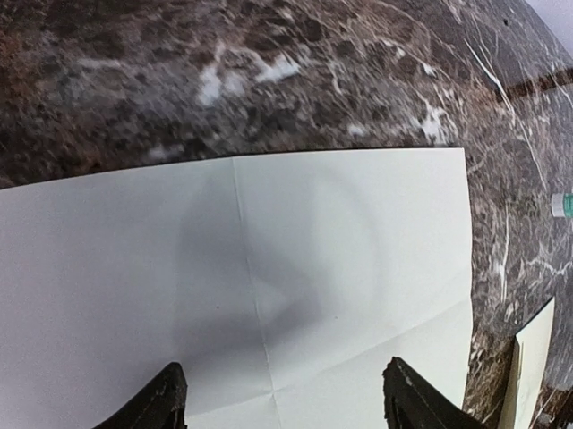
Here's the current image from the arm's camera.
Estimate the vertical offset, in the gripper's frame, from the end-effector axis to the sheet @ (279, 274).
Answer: Up 2.2 cm.
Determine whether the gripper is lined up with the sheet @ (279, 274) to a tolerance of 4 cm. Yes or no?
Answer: Yes.
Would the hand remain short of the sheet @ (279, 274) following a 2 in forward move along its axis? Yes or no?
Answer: No.
